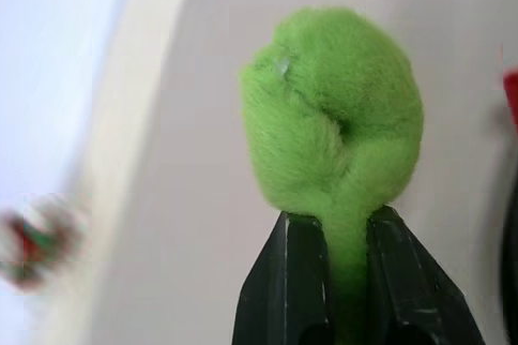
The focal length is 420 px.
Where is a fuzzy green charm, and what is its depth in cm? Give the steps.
Pixel: (334, 110)
Endpoints: (269, 201), (417, 155)
Apparent size = √((417 - 269)² + (201 - 155)²) = 155 px
True size ≈ 3.2 cm
Distance = focal length × true size / apparent size = 420 × 3.2 / 155 = 8.7 cm
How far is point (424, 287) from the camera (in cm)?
6.9
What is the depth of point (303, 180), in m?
0.08
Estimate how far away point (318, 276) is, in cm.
6.8
